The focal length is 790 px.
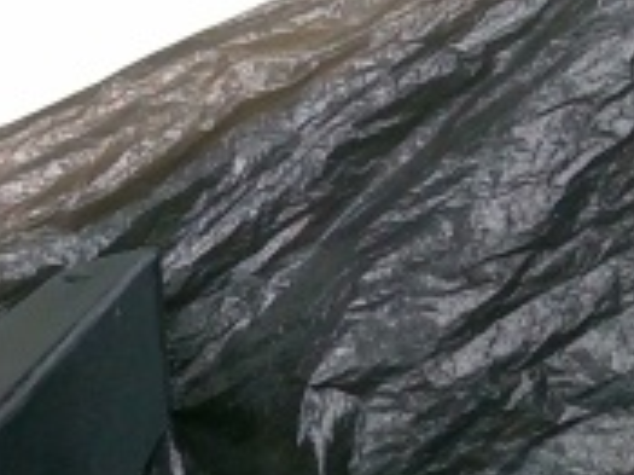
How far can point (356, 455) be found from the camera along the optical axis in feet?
0.326

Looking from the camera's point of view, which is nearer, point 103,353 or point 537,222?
point 103,353

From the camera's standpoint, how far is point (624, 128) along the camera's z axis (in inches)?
4.80

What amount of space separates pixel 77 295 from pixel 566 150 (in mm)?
76

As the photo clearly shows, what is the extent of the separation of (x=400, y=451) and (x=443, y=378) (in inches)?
0.44

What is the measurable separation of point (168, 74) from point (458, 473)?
3.05 inches

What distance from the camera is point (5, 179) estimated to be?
12.4cm

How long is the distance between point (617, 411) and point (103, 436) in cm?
6.4

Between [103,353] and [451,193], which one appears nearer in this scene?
[103,353]

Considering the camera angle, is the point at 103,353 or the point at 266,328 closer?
the point at 103,353

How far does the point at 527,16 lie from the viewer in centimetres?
13.4

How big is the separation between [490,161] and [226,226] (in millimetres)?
42

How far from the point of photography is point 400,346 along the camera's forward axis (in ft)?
0.349

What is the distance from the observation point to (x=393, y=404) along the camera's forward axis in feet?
0.336

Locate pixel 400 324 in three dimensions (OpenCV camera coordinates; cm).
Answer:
(1.2, 1.2, 10.8)

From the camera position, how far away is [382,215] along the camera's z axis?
11.9 centimetres

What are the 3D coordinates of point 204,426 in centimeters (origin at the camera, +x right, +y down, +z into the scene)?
(-1.4, 2.5, 10.7)

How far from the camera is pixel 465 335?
0.350 ft

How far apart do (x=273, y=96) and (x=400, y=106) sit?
20 mm

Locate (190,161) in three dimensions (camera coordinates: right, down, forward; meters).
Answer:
(-0.019, -0.012, 0.122)

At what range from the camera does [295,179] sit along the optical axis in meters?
0.122
